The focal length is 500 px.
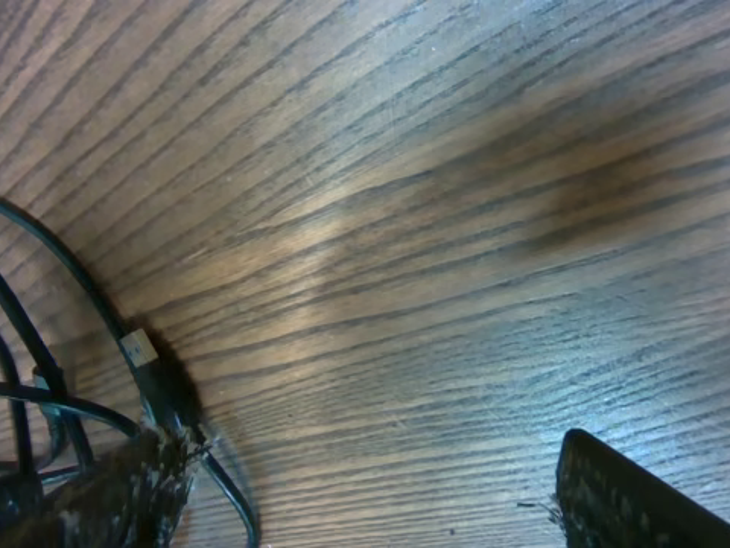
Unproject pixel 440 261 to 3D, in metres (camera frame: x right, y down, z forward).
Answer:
(0.021, -0.004, 0.138)

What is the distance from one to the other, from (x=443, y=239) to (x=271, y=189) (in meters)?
0.053

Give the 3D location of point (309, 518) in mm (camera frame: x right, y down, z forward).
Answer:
(-21, 93, 189)

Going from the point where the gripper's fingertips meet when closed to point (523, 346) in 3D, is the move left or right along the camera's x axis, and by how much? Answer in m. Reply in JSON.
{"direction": "right", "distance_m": 0.043}

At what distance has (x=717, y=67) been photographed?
0.103 meters

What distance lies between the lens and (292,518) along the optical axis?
19.2 centimetres

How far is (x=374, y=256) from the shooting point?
0.472 ft

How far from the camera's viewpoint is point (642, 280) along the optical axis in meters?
0.123

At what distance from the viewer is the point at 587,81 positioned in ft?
0.368

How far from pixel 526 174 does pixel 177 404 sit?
143 millimetres

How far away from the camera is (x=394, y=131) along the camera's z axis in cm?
13.0

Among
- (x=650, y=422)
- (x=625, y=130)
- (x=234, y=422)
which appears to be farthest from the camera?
(x=234, y=422)

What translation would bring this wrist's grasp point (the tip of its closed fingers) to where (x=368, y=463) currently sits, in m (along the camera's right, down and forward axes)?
(-0.001, 0.031, 0.076)

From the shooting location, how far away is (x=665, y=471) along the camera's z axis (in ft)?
0.453

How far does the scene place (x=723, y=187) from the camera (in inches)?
4.35

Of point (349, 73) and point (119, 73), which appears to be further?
point (119, 73)

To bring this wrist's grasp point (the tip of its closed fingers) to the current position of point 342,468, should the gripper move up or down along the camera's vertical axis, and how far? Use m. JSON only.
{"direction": "down", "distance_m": 0.034}

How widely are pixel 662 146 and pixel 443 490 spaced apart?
0.123 meters

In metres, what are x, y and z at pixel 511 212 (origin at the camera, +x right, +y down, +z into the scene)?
(0.038, -0.016, 0.128)

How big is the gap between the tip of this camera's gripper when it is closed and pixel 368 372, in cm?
6.3

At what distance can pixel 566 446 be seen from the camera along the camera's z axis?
0.297 feet

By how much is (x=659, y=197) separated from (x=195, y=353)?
153 mm

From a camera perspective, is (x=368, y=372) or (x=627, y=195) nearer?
(x=627, y=195)

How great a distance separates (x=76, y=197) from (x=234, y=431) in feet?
0.328

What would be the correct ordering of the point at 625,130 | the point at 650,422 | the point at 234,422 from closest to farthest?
the point at 625,130, the point at 650,422, the point at 234,422

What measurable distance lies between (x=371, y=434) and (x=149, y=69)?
133mm

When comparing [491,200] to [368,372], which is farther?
[368,372]
